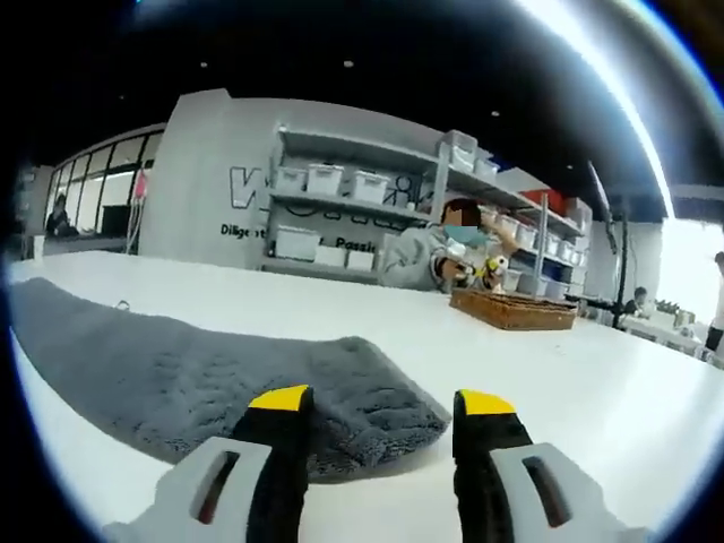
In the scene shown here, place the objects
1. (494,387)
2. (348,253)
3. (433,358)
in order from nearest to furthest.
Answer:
(494,387) → (433,358) → (348,253)

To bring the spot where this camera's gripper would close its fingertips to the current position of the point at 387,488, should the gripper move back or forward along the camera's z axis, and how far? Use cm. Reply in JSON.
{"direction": "back", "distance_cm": 3.7}

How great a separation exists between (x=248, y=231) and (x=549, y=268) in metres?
4.136

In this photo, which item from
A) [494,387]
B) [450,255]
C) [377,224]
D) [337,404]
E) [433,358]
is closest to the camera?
[337,404]

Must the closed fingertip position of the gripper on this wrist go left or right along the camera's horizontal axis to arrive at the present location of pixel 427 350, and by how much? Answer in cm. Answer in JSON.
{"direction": "right", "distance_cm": 5.9}

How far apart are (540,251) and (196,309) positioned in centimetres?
307.5

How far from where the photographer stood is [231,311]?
0.318m

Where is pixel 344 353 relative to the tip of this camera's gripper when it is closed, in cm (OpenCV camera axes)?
(-4.0, 1.0, 8.6)

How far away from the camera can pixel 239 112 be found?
1916 millimetres

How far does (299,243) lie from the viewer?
2019 millimetres

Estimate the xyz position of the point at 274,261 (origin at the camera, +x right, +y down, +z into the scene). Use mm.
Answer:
(-831, -169, 1848)

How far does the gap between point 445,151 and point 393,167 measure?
0.640 meters

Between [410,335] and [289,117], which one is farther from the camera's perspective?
[289,117]

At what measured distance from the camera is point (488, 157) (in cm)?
279.2

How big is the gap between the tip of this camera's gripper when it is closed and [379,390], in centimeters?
2.6

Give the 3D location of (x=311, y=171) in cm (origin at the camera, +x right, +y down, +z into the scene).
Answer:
(-50.5, -88.1, 171.0)

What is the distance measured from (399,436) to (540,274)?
3069mm

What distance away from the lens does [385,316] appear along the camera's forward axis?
1.507 feet

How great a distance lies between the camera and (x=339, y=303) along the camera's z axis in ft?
1.648

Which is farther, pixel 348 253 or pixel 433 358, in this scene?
pixel 348 253

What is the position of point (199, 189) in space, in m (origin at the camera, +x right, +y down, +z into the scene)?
(-1.926, -1.020, 1.957)

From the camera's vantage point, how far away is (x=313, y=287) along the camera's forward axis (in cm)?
63.8

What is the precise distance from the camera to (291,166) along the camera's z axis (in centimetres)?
218.7

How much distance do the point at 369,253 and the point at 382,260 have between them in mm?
989

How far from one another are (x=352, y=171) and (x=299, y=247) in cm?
103.1

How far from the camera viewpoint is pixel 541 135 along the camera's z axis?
200.8 cm

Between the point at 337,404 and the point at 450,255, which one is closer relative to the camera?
the point at 337,404
